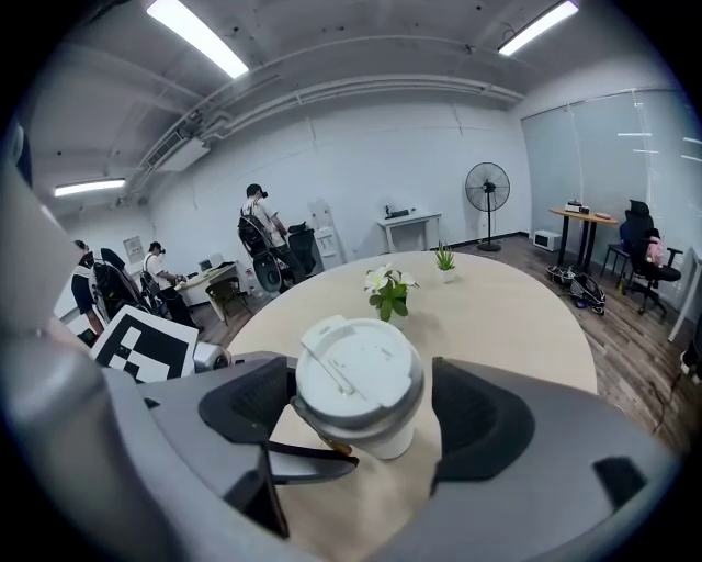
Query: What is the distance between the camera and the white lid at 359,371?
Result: 0.08 m
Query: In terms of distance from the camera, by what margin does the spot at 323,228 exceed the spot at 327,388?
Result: 2.32 m
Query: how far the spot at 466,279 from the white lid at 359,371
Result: 0.52 m
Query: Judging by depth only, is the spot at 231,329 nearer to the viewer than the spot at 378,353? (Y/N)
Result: N
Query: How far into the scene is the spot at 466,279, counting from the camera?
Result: 0.47 m
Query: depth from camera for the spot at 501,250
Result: 2.17 m
